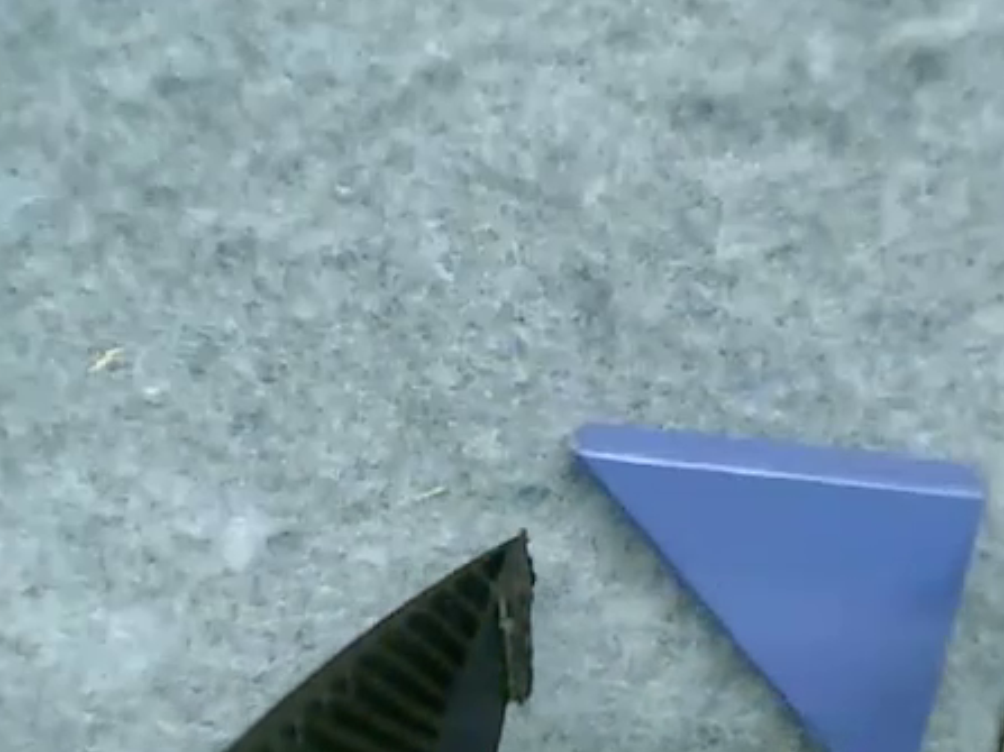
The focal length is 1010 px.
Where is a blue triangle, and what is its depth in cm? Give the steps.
Pixel: (802, 566)
Endpoints: (730, 632), (931, 460)
Size in pixels = sqrt((931 - 730)^2 + (632 - 460)^2) = 265 px
True size ≈ 3.1 cm
Distance = focal length * true size / size in pixels = 1010 * 3.1 / 265 = 11.8 cm
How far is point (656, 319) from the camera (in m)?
0.116
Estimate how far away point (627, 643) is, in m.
0.130
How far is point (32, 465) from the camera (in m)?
0.124
